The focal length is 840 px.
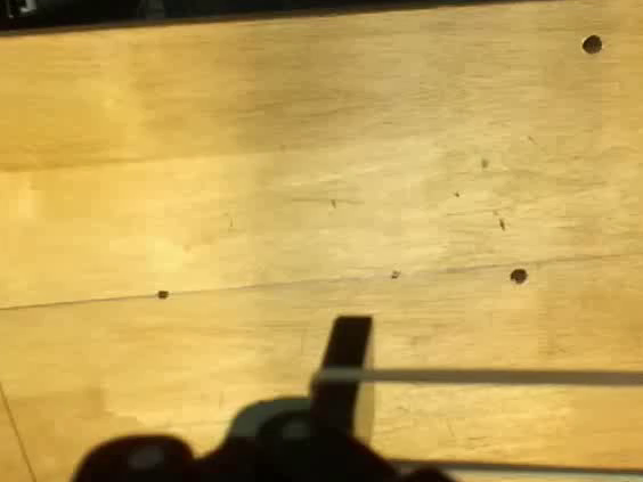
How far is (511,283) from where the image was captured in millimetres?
460

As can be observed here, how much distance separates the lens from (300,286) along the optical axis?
46.9 cm

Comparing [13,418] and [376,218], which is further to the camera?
[13,418]

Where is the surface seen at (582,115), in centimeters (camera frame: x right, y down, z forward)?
(13.4, -6.5, 41.7)

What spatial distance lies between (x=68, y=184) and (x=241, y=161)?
0.293 ft

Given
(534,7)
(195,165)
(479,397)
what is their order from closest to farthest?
(534,7)
(195,165)
(479,397)

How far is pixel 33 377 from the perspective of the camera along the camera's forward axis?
0.504 meters

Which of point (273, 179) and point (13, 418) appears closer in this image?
point (273, 179)

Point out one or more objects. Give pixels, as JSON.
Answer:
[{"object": "thin grey rubber band", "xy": [575, 378]}]

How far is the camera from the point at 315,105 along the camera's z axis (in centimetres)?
42.6

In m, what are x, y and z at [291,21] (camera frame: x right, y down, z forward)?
(-0.014, -0.107, 0.410)

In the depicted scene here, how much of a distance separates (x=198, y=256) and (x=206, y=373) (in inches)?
2.91

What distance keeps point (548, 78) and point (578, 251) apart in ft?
0.328

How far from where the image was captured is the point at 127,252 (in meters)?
0.468

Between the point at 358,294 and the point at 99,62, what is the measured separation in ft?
0.586

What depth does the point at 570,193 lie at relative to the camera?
0.435 m

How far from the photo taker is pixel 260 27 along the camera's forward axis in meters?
0.413

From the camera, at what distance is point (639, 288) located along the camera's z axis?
17.94 inches
